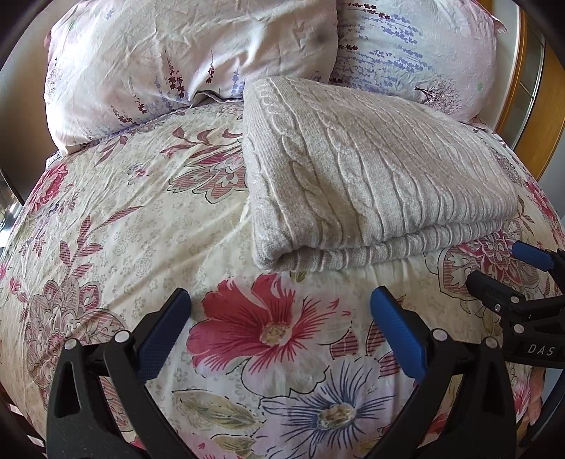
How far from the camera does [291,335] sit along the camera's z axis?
98 mm

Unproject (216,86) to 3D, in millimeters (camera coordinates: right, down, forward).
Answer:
(-89, -197, 240)

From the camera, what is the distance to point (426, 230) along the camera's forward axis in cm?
11.8

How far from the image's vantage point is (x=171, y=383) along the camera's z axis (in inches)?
3.07

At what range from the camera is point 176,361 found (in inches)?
3.40

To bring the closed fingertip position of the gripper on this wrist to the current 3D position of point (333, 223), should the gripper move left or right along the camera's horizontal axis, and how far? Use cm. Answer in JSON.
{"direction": "right", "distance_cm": 2.5}

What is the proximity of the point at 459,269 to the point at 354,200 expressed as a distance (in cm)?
10.3

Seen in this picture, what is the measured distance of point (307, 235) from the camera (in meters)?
0.10

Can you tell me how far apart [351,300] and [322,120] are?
0.352ft

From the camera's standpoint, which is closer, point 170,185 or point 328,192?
point 328,192

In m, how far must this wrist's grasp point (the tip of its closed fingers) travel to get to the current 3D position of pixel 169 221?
0.09

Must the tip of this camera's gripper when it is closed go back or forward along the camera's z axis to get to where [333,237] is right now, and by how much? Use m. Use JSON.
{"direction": "back", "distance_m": 0.029}

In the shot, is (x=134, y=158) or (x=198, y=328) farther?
(x=134, y=158)

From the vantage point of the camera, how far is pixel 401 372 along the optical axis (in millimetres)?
80

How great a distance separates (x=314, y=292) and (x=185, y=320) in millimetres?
70

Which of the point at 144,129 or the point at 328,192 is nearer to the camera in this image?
the point at 328,192

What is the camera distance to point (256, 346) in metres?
0.10

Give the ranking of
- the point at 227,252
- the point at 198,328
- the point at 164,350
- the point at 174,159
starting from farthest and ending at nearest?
the point at 174,159 > the point at 227,252 > the point at 198,328 > the point at 164,350

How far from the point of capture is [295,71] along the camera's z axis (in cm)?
23.2

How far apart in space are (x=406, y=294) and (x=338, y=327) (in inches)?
1.89

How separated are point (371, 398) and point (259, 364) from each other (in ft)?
0.19

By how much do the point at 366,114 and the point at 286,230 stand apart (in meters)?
0.12

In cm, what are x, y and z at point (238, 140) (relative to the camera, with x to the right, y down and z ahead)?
(-4.4, -9.2, 20.5)

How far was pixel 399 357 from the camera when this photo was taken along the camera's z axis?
0.232 ft

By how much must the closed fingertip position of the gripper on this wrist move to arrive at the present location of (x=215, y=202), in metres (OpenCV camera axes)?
(-0.046, -0.055, 0.018)

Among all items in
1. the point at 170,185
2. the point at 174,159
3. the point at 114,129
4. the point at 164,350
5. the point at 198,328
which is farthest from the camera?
the point at 114,129

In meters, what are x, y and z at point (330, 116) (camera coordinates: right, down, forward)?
(0.032, -0.074, 0.124)
